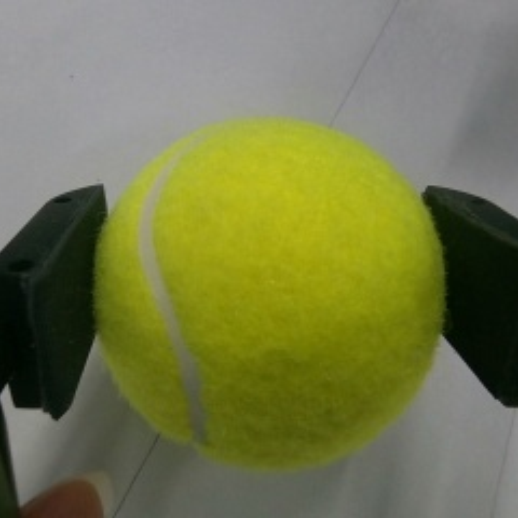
The fuzzy yellow tennis ball width? Tell me briefly.
Looks like 6.6 centimeters.

How far into the scene is the fuzzy yellow tennis ball, counting from the camera? Answer in a sentence.
The camera is 7.6 centimeters from the fuzzy yellow tennis ball.

